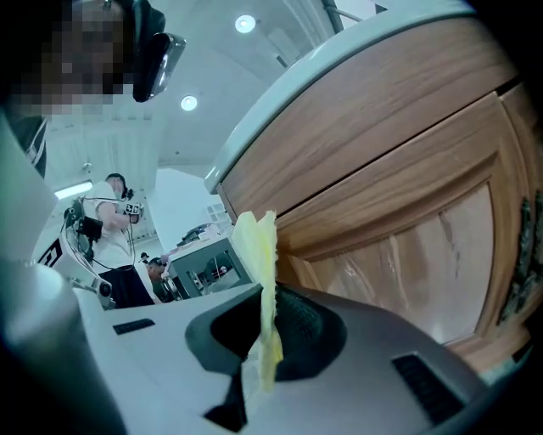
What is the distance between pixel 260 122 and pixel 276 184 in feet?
0.187

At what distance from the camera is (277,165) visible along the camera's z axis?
0.337 ft

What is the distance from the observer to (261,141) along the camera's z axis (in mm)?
104

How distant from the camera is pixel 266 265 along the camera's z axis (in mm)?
94

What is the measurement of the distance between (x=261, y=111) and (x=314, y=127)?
0.049 metres

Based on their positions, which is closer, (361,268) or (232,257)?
(361,268)

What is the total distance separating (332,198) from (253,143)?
0.281 ft

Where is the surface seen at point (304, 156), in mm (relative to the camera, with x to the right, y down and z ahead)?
(25, -47, 88)

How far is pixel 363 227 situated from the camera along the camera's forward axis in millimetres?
79

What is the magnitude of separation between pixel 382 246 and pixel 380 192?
4.1cm

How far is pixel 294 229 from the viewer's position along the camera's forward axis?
112mm

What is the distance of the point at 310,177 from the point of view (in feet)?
0.297

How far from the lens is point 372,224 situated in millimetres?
75

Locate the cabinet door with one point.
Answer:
(423, 246)

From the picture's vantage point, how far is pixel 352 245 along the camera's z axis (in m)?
0.089

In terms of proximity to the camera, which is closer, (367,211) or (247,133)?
(367,211)

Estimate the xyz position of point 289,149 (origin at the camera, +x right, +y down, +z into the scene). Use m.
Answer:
(0.015, -0.055, 0.093)

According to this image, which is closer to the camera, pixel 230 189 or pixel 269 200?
pixel 269 200
